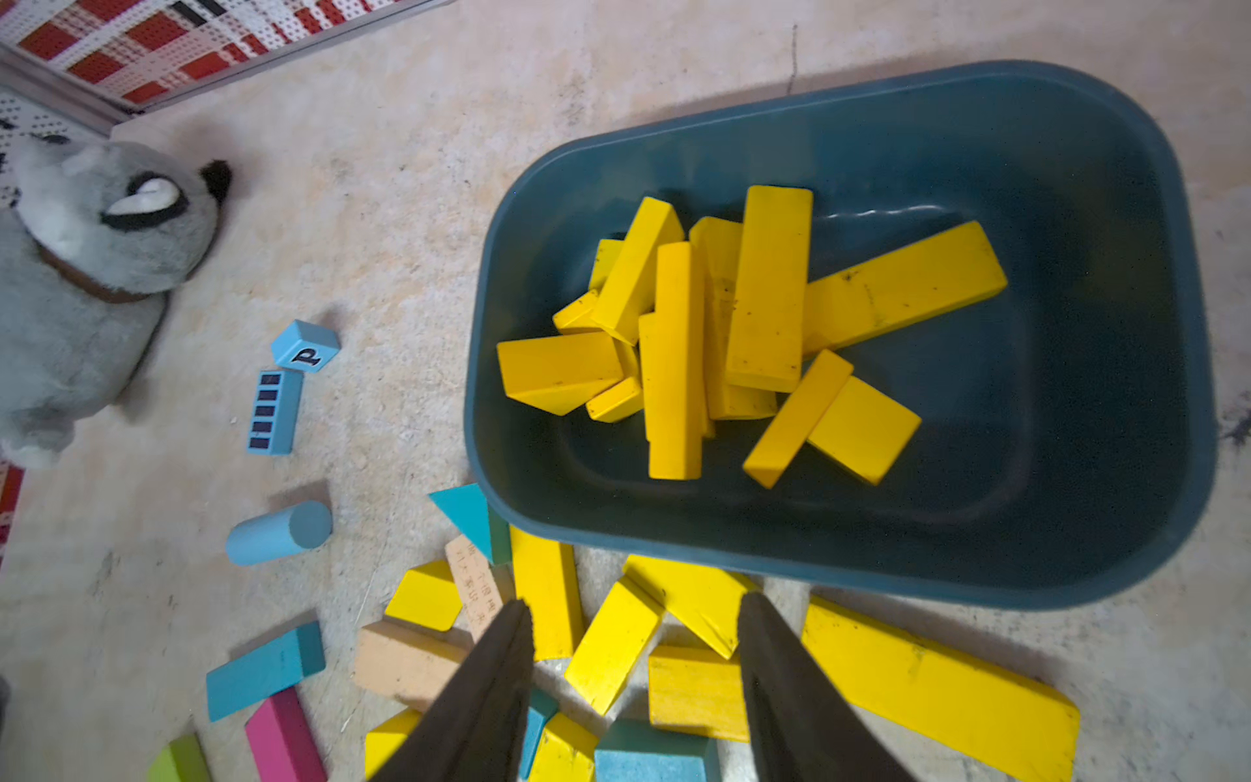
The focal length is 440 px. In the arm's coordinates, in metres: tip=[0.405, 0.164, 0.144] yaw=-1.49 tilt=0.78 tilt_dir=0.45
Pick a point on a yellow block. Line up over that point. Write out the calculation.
Yellow block: pixel (1001, 718)
Where the gripper would land: (716, 568)
Error right in the image ≈ 0.101 m
Error up in the image ≈ -0.044 m
Image right, in the arm's axes = (cos(yaw), sin(yaw)) = (cos(-1.49), sin(-1.49)) = (0.081, -0.997)
Image up, in the arm's axes = (-sin(yaw), cos(yaw)) = (0.997, 0.081)
Move = error right × image right + error up × image up = 0.101 × (0.081, -0.997) + (-0.044) × (0.997, 0.081) = (-0.036, -0.104) m
New position = tip + move = (0.405, 0.164) + (-0.036, -0.104) = (0.369, 0.060) m
Length of the move = √((-0.036)² + (-0.104)²) = 0.110 m
Lined up before moving (within 0.02 m)? 0.110 ≥ 0.02, so no
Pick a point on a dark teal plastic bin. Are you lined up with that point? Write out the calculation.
Dark teal plastic bin: pixel (1040, 495)
Where the gripper would land: (716, 568)
Error right in the image ≈ 0.123 m
Error up in the image ≈ 0.029 m
Image right, in the arm's axes = (cos(yaw), sin(yaw)) = (cos(-1.49), sin(-1.49)) = (0.081, -0.997)
Image up, in the arm's axes = (-sin(yaw), cos(yaw)) = (0.997, 0.081)
Move = error right × image right + error up × image up = 0.123 × (0.081, -0.997) + 0.029 × (0.997, 0.081) = (0.039, -0.120) m
New position = tip + move = (0.405, 0.164) + (0.039, -0.120) = (0.444, 0.044) m
Length of the move = √(0.039² + (-0.120)²) = 0.126 m
Lined up (within 0.02 m)? 0.126 ≥ 0.02, so no
